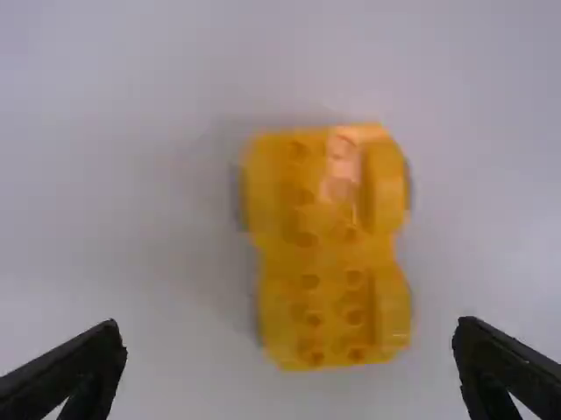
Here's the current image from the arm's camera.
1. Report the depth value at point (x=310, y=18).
roughly 12.9 cm
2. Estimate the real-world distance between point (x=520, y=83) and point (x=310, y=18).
roughly 8.7 cm
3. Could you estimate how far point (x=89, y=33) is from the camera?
roughly 12.8 cm
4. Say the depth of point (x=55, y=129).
roughly 13.4 cm
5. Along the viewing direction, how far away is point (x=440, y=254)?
roughly 14.8 cm
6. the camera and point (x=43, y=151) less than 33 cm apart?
yes
